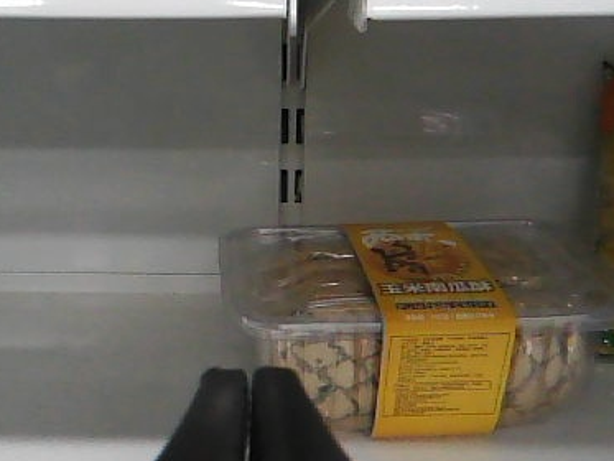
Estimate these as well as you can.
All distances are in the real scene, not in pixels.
The distance of pixel (181,293) from pixel (27,144) is about 7 inches.
Pixel (285,114) has a depth from the camera of 24 inches.
Seen from the camera, pixel (181,293) lies at a depth of 26 inches.
The z-distance from the camera to pixel (562,150) is 25 inches.
The distance from the camera to pixel (27,144) is 24 inches.
Measured from the camera, pixel (362,428) is 19 inches away.
Pixel (349,165) is at a depth of 25 inches.
